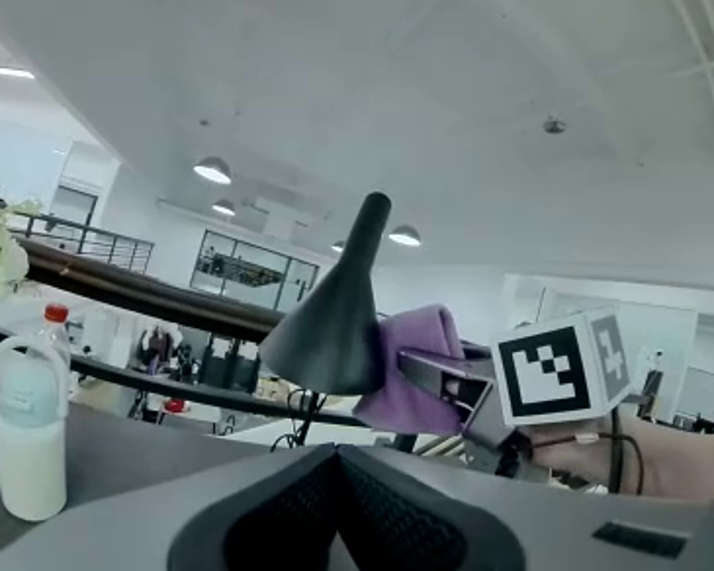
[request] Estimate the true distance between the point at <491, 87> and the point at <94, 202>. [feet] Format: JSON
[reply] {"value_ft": 18.4}
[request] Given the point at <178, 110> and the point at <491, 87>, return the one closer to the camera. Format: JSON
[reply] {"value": "point at <491, 87>"}
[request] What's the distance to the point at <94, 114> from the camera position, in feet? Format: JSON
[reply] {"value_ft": 7.5}
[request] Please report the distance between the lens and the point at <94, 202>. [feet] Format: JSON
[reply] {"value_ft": 11.8}
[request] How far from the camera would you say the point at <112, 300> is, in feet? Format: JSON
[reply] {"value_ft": 1.6}
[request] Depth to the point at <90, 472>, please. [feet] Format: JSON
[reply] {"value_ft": 0.9}
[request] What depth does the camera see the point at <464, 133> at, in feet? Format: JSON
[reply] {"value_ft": 10.3}
